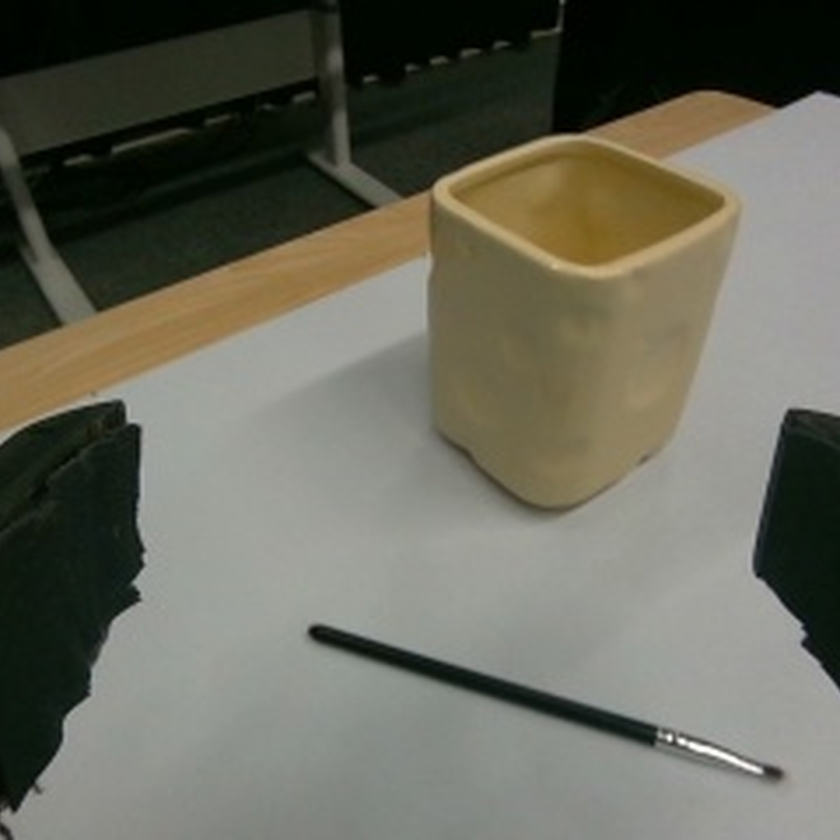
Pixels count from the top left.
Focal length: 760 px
<question>If each half of the frame held a separate inventory, which half's inventory, left or right, would contain the cup?</question>
<answer>right</answer>
<question>Should the camera pan right to bring the cup to the centre of the shot?</question>
<answer>yes</answer>
